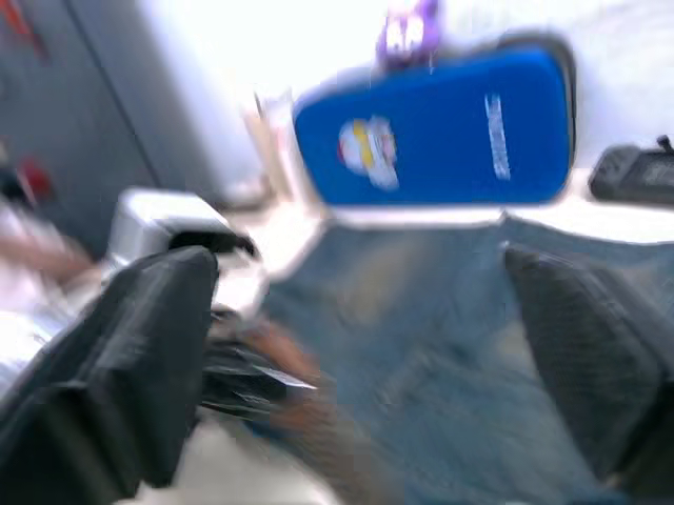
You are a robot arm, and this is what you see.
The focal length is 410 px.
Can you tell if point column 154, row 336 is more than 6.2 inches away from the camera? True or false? False.
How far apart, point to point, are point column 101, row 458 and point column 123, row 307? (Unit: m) Roughly 0.023 meters in a straight line.
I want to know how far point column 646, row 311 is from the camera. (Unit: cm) 6.4 centimeters, roughly.
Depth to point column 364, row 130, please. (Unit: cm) Depth: 55.1 centimeters.
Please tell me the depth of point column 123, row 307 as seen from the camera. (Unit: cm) I'd say 6.6 centimeters.
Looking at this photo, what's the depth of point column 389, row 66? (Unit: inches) Its depth is about 22.1 inches.
